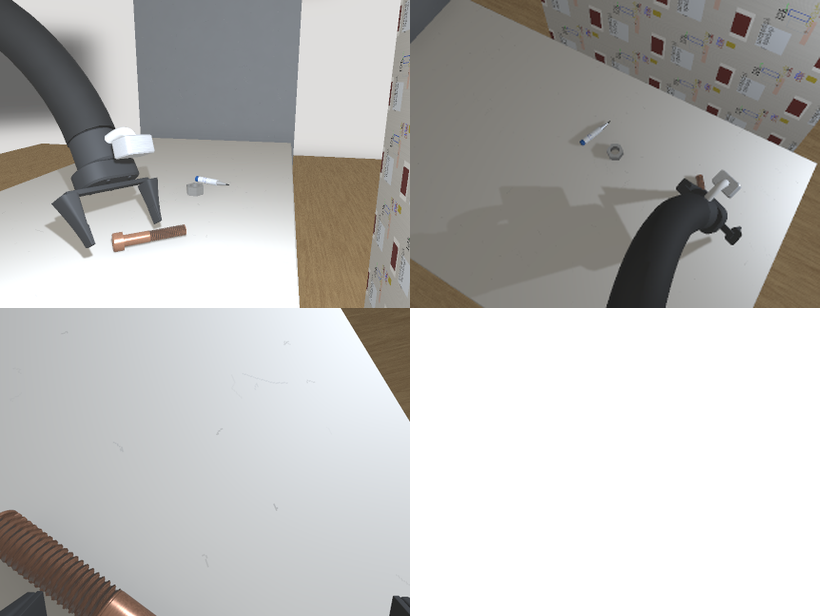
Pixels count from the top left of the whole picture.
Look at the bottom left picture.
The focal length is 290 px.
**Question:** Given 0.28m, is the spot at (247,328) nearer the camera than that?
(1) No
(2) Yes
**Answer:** (2)

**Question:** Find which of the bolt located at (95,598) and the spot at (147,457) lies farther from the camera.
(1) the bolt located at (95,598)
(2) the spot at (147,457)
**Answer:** (2)

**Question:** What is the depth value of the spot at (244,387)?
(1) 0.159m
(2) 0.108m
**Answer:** (1)

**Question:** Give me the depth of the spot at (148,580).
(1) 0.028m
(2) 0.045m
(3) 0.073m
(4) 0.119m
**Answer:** (4)

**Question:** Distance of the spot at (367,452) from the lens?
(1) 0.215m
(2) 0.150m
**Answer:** (2)

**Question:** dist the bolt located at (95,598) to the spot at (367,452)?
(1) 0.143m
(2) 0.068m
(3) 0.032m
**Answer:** (1)

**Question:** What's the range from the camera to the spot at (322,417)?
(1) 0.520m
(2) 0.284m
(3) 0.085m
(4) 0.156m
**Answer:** (4)

